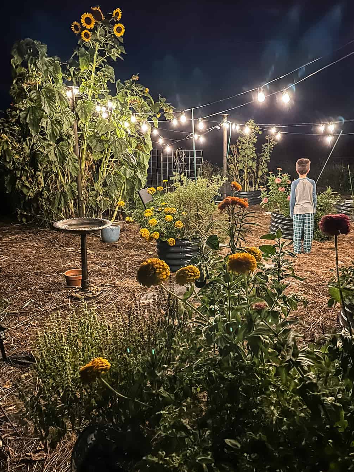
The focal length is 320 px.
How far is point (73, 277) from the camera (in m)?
3.13
